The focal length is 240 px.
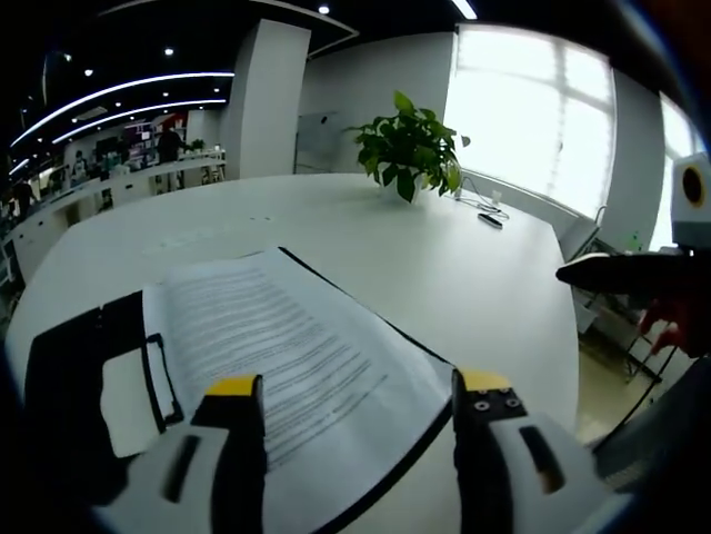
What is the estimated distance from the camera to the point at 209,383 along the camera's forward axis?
0.132 metres

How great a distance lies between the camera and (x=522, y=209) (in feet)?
5.482

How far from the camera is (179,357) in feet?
0.464

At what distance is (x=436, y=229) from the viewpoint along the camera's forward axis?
21.56 inches

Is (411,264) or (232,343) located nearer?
(232,343)

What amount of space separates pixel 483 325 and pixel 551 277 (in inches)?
13.56

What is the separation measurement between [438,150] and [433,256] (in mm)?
431

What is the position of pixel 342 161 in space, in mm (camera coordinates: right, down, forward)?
(-197, -1385, 2869)

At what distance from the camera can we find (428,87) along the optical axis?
189.3 cm

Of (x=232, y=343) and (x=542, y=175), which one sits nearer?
(x=232, y=343)

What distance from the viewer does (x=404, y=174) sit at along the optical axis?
634 mm

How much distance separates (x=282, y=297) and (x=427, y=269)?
0.733ft

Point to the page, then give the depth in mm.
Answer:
(289, 355), 173 mm

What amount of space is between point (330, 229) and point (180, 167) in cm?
223.1

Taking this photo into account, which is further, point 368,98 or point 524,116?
point 368,98

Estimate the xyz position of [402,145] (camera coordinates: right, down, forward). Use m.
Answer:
(0.134, -0.362, 0.622)

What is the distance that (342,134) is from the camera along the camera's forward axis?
273.1 cm

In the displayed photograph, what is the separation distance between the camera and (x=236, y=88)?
193.6 cm
